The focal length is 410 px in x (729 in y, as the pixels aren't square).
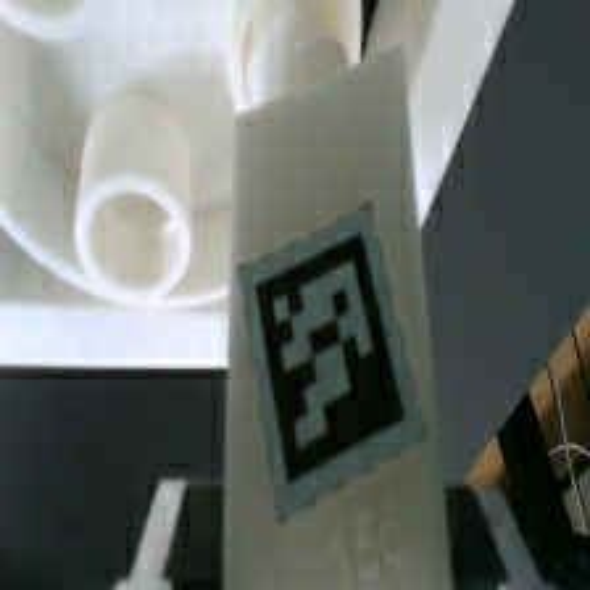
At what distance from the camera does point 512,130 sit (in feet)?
0.574

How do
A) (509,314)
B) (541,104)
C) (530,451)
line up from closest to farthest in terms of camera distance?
(541,104) → (509,314) → (530,451)

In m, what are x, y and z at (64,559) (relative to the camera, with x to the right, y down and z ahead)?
(-0.168, 0.109, 0.299)

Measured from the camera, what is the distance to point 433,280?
215 millimetres

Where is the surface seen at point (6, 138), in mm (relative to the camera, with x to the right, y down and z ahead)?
(-81, -24, 115)

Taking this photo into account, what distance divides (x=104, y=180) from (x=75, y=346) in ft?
0.152

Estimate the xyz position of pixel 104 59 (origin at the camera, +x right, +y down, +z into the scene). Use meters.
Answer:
(-0.056, -0.037, 0.120)

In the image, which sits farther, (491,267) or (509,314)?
(509,314)

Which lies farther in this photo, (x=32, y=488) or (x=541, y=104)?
(x=32, y=488)

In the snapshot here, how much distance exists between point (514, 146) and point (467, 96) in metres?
0.077

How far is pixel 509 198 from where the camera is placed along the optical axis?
19.5cm

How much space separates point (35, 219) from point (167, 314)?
4.1cm

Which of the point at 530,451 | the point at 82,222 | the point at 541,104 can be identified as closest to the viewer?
the point at 82,222

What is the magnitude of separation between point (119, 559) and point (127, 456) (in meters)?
0.099

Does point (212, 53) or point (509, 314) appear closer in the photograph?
point (212, 53)

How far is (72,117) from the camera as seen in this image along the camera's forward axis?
0.126 meters

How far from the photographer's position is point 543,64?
161 millimetres

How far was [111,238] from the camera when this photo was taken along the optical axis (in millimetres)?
132

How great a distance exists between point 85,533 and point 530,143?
296mm

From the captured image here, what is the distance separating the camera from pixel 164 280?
0.443ft

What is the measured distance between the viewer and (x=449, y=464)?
337 millimetres

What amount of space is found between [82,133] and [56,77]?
13 mm

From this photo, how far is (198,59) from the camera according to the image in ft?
0.413
